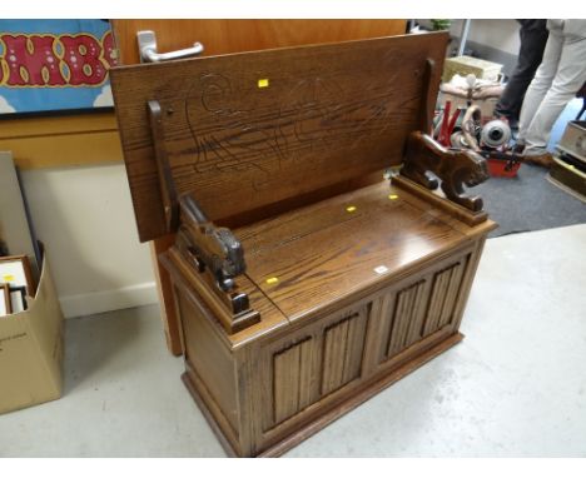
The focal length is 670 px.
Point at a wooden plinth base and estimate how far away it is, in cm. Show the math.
Location: (332, 412)
Edges: (219, 437), (462, 337)
Size in pixels = √((462 - 219)² + (437 - 337)²) = 263 px
Physical size ≈ 85.0 cm
Depth = focal length × physical size / size in pixels = 670 × 85.0 / 263 = 216.5 cm
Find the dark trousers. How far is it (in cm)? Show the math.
Location: (524, 68)
Edges: (506, 116), (540, 20)
Size in pixels = √((540 - 506)² + (116 - 20)²) = 102 px
Physical size ≈ 62.3 cm
Depth = focal length × physical size / size in pixels = 670 × 62.3 / 102 = 409.2 cm
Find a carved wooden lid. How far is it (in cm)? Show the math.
Location: (272, 123)
Edges: (124, 155), (437, 85)
Size in pixels = √((437 - 124)² + (155 - 85)²) = 321 px
Physical size ≈ 91.0 cm
Depth = focal length × physical size / size in pixels = 670 × 91.0 / 321 = 189.9 cm
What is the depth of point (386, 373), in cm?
226.1
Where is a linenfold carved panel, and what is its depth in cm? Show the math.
Location: (347, 340)
Edges: (267, 403), (467, 263)
Size in pixels = √((467 - 267)² + (403 - 263)²) = 244 px
Physical size ≈ 73.6 cm
Depth = focal length × physical size / size in pixels = 670 × 73.6 / 244 = 202.1 cm
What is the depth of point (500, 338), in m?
2.48
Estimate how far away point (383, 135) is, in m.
2.17
